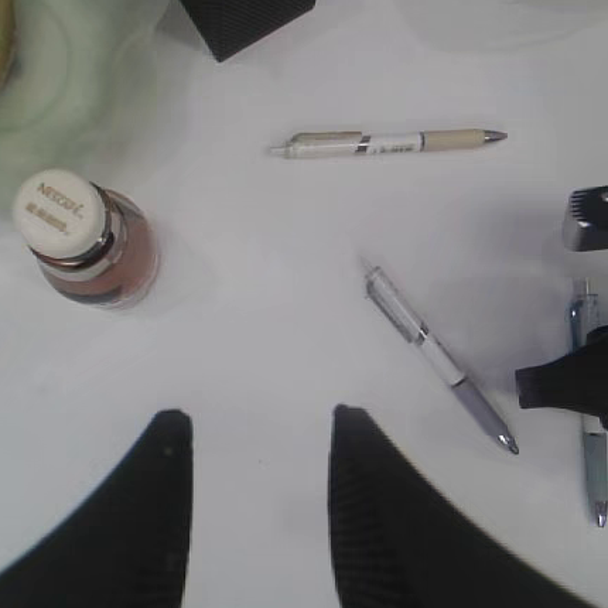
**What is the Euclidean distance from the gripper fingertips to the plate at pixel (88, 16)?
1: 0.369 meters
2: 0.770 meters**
1

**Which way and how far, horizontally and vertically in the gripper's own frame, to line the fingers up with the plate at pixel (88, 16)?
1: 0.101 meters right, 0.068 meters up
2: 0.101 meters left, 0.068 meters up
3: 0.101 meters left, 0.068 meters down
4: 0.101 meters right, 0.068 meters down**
2

